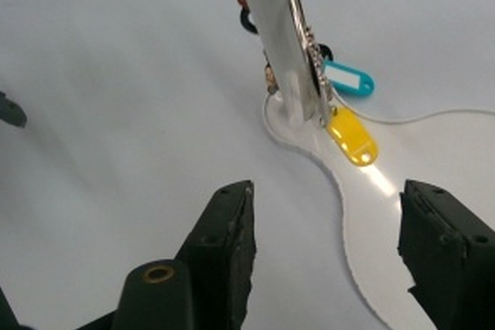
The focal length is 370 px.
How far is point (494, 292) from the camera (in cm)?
7.1
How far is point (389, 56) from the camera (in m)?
0.287
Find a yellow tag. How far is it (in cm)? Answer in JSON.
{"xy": [352, 138], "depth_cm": 27.0}
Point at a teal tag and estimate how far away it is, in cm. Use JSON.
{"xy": [349, 78], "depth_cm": 27.9}
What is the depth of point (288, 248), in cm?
27.0
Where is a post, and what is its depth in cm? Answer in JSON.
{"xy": [278, 37], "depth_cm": 17.7}
